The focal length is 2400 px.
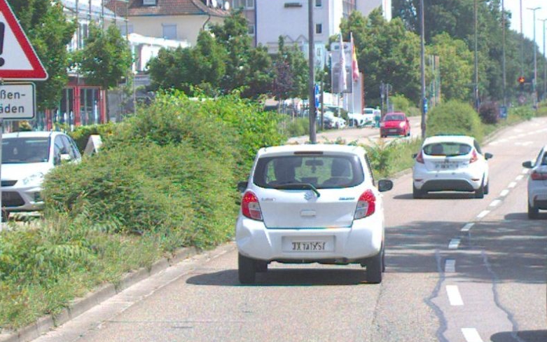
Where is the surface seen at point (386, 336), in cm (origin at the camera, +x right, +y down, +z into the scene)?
(91, 133, 1942)

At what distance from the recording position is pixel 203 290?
25.3 metres

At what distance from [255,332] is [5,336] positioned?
13.2ft

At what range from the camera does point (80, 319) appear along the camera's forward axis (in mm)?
20425

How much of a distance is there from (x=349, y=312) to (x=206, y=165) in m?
11.8

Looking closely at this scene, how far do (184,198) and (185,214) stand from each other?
401mm

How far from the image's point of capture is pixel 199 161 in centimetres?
3354

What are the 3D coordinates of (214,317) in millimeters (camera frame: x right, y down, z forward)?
(-531, 1304, 21575)

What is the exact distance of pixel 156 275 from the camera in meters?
26.4

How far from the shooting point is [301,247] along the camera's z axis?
82.9ft

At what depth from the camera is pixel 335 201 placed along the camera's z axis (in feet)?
83.6

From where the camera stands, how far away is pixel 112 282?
2326 cm

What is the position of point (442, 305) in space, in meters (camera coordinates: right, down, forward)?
(1.62, 1.28, 22.96)

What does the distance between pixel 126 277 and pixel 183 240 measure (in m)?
6.11

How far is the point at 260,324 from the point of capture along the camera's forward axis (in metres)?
20.6

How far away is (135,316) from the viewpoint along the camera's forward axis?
854 inches
